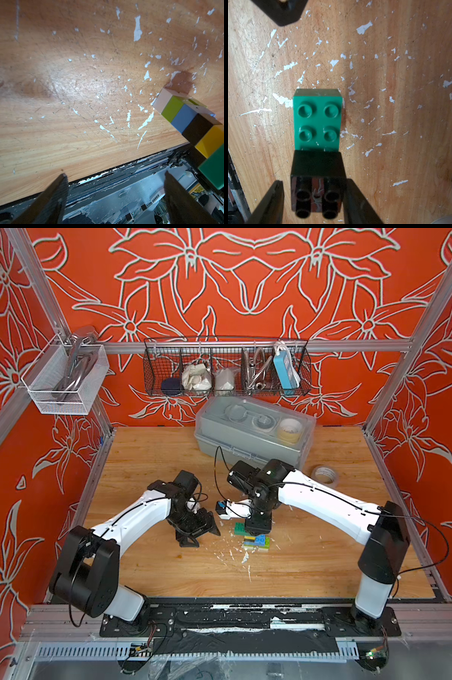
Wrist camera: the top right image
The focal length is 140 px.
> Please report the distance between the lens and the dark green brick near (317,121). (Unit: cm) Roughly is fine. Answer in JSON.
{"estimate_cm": 10}
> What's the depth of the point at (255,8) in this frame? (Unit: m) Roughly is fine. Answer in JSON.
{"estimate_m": 0.15}
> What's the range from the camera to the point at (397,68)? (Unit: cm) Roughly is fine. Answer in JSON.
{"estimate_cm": 21}
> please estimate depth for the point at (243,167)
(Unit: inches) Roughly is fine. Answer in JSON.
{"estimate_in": 9}
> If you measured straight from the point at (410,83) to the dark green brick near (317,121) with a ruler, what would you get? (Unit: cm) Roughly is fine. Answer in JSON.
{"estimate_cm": 18}
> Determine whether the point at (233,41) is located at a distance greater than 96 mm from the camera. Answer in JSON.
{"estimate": true}
